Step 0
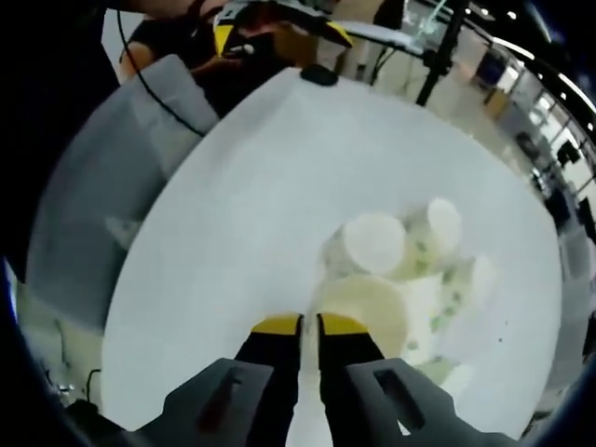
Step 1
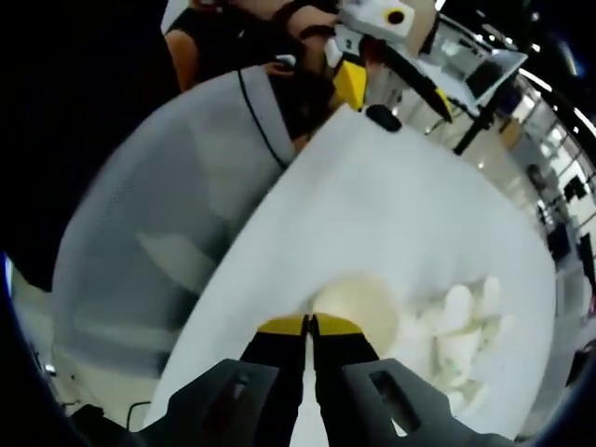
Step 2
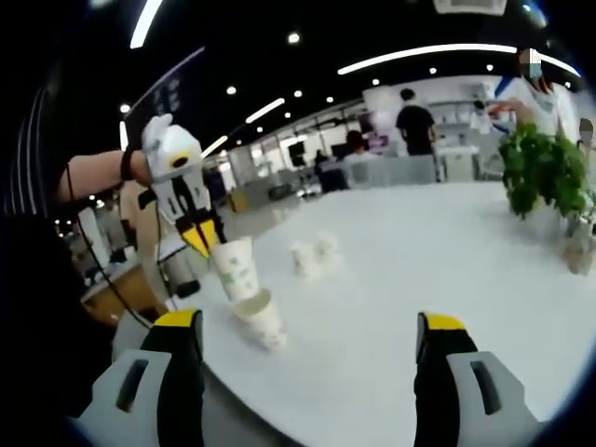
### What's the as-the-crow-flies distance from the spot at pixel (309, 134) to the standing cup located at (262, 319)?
That's roughly 229.9 in.

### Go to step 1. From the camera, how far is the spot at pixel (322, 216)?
It's 11.1 in away.

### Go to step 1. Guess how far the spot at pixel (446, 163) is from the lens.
The spot at pixel (446, 163) sits about 15.6 in away.

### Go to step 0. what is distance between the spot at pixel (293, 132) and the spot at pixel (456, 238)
Best guess: 10.8 in.

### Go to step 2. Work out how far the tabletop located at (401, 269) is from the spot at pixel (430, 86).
Estimated: 206.2 in.

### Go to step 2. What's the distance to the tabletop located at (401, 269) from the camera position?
Roughly 16.2 in from the viewpoint.

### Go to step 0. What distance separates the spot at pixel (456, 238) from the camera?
I'd estimate 6.0 in.

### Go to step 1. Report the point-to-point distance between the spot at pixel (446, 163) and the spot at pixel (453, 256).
Roughly 10.3 in.

